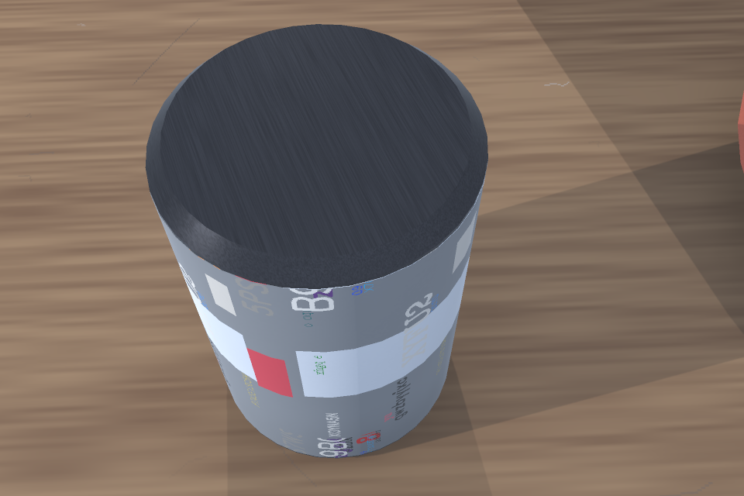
| front-most of the can at (x=323, y=226), pixel (x=467, y=70) | can at (x=323, y=226) |
| pixel (x=601, y=396) z distance from camera (cm) | 24.3 |
| camera depth of pixel (x=590, y=178) (cm) | 29.3 |
